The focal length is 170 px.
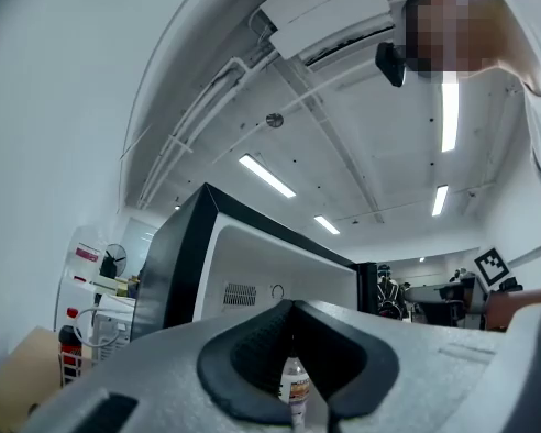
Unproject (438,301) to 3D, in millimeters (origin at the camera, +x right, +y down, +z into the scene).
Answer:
(251, 131, 160)

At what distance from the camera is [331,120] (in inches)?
88.96

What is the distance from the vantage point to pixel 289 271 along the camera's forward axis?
40.7 centimetres

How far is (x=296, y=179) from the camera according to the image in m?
3.792

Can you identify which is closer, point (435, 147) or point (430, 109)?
point (430, 109)

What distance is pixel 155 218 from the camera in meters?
4.847

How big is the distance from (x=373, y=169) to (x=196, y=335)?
12.011 ft

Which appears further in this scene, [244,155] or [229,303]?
[244,155]

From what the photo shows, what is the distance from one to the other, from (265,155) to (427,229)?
528.5cm

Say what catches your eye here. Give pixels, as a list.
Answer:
- bottle (295, 381)

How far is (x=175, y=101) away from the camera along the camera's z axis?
6.849 ft

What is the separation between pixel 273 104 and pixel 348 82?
1.132m

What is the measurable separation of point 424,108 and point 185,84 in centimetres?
343.3

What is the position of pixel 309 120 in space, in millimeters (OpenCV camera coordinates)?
(594, -1556, 2409)

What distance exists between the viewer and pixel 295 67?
154.0 centimetres

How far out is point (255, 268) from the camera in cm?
39.1

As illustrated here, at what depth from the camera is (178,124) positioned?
1869 millimetres

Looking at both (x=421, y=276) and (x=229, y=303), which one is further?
(x=421, y=276)
